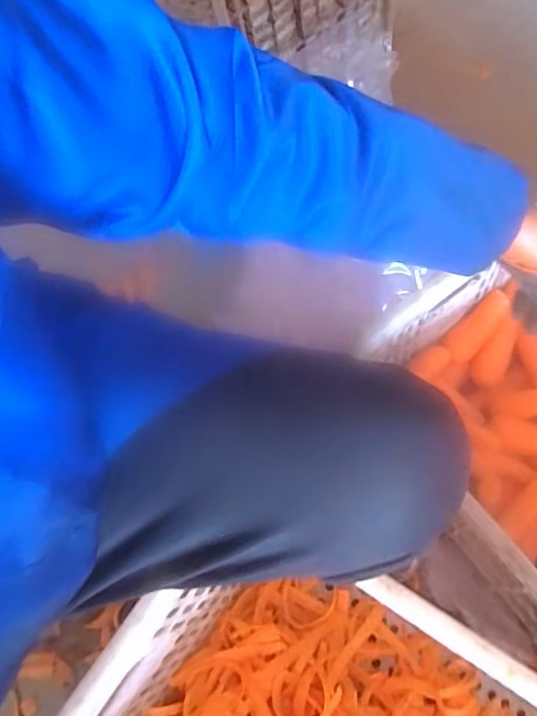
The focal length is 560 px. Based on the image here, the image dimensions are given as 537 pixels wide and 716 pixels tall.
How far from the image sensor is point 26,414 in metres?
0.233

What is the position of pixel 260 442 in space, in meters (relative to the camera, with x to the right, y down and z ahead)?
(0.004, 0.051, 0.361)

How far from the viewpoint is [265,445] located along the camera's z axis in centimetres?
36.0

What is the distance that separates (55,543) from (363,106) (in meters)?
0.297

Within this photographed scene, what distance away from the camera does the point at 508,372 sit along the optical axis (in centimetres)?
74.9

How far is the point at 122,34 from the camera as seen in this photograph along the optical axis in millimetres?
274

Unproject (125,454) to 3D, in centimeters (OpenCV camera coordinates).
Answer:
(-7.8, 5.8, 38.3)

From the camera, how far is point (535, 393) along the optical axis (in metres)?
0.711

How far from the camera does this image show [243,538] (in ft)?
1.169

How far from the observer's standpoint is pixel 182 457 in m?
0.374

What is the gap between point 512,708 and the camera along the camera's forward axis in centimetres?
66.6

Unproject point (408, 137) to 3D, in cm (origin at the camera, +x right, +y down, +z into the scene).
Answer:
(9.5, -14.2, 34.2)

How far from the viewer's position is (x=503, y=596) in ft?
2.116
